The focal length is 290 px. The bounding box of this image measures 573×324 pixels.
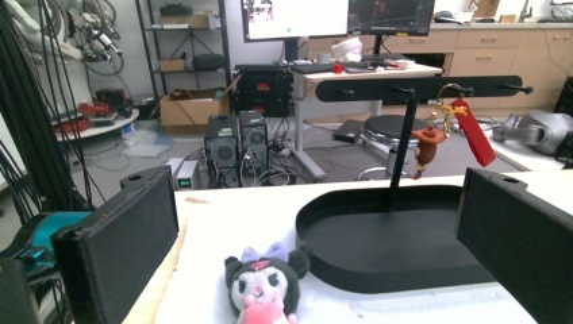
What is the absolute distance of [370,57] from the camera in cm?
183.7

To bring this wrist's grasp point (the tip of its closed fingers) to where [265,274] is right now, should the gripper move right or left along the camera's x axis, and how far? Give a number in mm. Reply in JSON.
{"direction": "left", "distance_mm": 28}

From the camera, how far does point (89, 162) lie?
2.072m

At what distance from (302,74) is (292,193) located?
108.1 cm

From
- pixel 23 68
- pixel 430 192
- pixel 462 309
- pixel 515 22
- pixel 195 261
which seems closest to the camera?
pixel 462 309

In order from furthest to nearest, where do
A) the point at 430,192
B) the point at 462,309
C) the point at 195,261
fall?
the point at 430,192 > the point at 195,261 > the point at 462,309

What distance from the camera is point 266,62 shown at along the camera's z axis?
2983 mm

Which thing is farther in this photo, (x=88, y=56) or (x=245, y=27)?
(x=88, y=56)

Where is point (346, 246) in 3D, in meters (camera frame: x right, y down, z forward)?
(0.075, 0.105, 0.365)

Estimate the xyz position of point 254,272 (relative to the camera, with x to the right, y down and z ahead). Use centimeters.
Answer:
(-2.9, 9.9, 26.3)

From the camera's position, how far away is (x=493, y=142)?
2.205m

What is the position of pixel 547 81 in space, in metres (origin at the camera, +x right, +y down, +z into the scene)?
(2.415, -0.742, 2.694)

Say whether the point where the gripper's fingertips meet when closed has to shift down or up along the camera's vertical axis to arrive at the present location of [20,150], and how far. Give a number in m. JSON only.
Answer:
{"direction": "up", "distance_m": 0.043}

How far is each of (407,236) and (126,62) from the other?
3199 millimetres

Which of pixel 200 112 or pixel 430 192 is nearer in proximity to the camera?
pixel 430 192

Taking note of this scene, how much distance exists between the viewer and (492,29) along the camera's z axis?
2470 millimetres

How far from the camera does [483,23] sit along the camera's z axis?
2467mm

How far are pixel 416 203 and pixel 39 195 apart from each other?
3.865 ft

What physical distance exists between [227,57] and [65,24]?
124.9 cm

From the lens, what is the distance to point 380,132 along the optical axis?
4.127ft

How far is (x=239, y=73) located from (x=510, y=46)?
7.850ft

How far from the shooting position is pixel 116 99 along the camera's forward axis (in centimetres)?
272.0

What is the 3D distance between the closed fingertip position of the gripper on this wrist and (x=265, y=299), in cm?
17.1

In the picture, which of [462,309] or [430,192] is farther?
[430,192]

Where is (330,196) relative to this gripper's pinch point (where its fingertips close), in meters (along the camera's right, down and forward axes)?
(0.053, 0.042, 0.308)

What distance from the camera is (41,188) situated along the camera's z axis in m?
0.986

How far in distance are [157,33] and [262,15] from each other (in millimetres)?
1809
